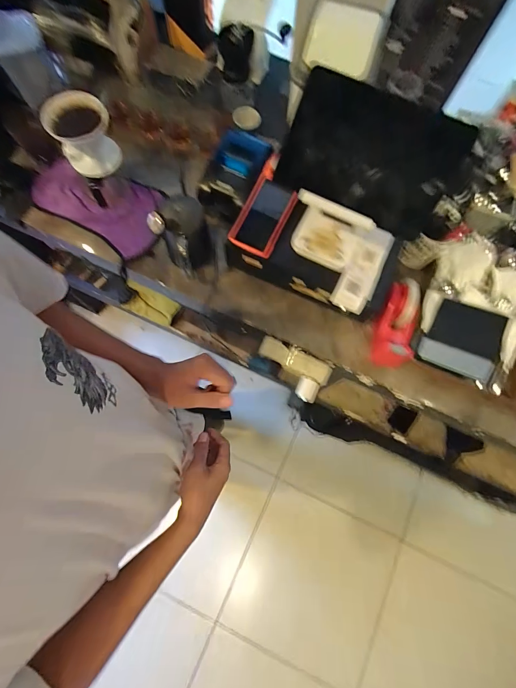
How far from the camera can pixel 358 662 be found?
140.6 cm

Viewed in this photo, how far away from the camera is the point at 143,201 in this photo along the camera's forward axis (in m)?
0.750

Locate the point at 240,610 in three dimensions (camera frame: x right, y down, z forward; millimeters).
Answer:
(-90, 1395, 1656)

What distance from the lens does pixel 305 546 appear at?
177.4 centimetres

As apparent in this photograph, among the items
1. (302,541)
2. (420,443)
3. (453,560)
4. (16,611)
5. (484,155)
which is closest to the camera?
(16,611)

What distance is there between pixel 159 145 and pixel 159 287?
0.404m

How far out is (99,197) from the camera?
26.99 inches

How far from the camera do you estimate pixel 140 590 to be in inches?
15.62

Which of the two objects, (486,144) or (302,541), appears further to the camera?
(302,541)

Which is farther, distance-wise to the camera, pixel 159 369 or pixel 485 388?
pixel 485 388

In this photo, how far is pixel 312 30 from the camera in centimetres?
55.1

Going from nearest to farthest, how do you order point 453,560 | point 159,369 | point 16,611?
point 16,611
point 159,369
point 453,560

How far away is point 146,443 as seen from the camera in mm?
371

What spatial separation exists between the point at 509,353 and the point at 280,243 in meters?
0.520

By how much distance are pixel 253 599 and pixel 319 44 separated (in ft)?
7.255

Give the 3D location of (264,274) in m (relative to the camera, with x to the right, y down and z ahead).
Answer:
(0.014, -0.153, 0.699)

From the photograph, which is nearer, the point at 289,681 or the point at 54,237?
the point at 54,237

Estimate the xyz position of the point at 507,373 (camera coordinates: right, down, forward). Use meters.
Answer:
(0.512, 0.061, 0.647)

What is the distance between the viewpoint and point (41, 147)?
28.55 inches

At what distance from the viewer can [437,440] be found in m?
1.060

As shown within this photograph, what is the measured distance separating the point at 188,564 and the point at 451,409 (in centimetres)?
123.6

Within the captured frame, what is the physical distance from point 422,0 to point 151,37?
0.630m

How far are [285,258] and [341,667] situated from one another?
182.8cm
